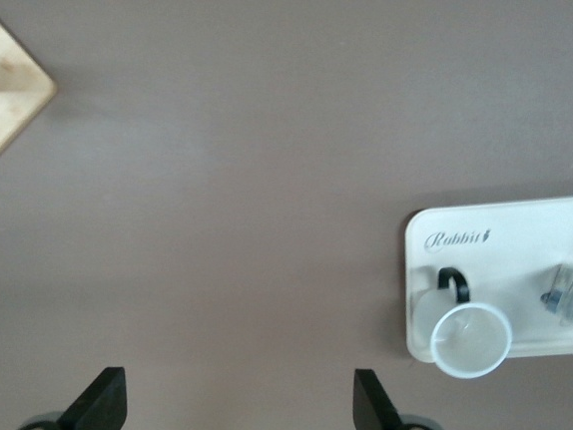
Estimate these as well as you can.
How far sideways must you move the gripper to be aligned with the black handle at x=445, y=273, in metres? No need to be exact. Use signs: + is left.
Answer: -0.25
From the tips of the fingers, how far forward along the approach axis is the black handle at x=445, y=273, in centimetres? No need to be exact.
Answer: 34
